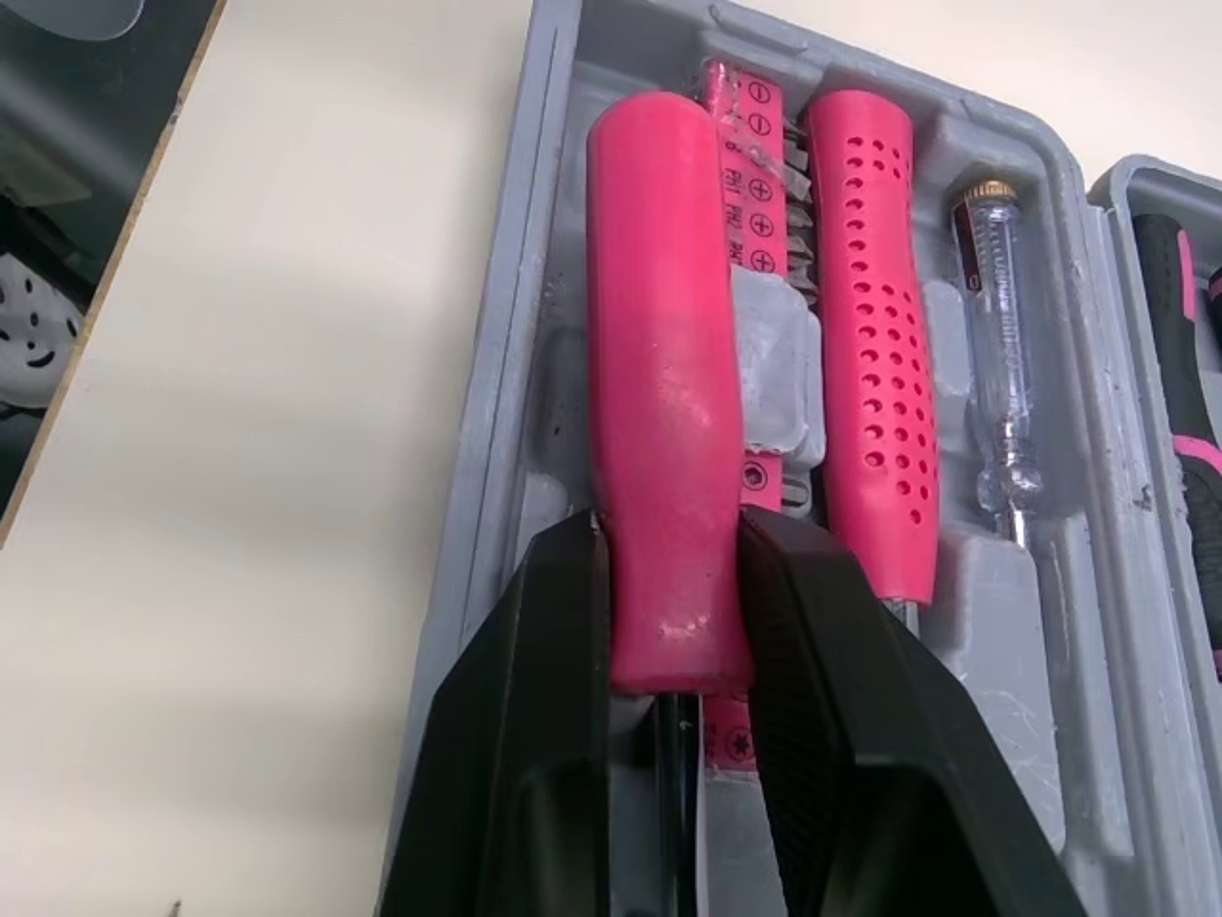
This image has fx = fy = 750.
Operator: width of the smooth pink handle? (Unit: meters) Tell me briefly.
Robot: The smooth pink handle: about 0.019 m.
Operator: How far from the camera would you say the smooth pink handle is? (Unit: meters) Tell me briefly.
Robot: The smooth pink handle sits about 0.094 m away.
Operator: If I'm looking through this camera, how far away is the open grey tool case? (Unit: meters) Tell me briefly.
Robot: Approximately 0.106 m.
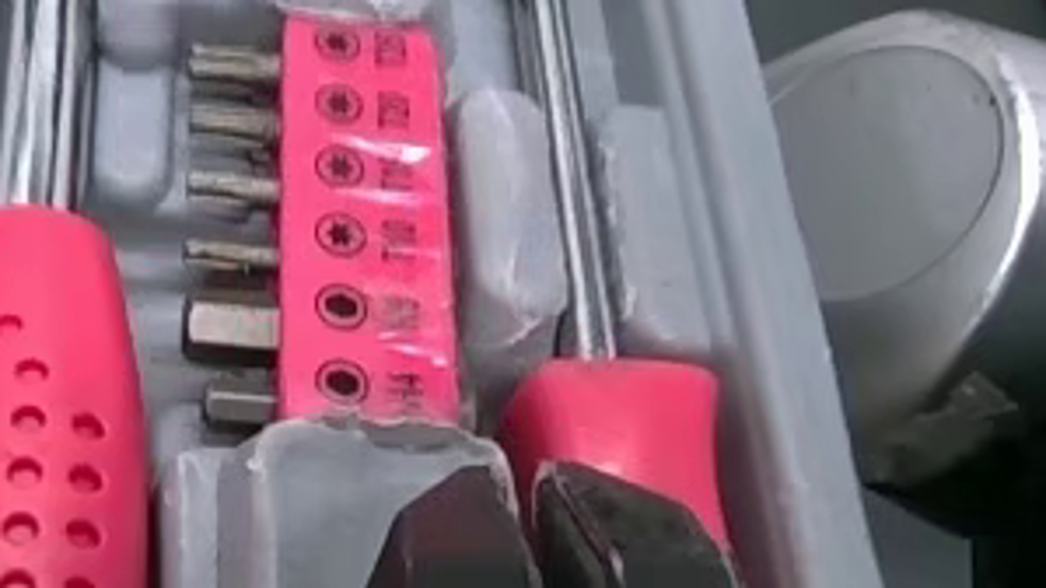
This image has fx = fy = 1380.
Operator: width of the pink bit holder? (Unit: meters) Tell me briefly.
Robot: The pink bit holder: about 0.016 m.
Operator: How far from the camera would you say the hammer is? (Unit: meters) Tell me briefly.
Robot: The hammer sits about 0.099 m away.
Operator: If I'm looking through this camera, how far away is the pink bit holder? (Unit: meters) Tell me briefly.
Robot: Approximately 0.125 m.
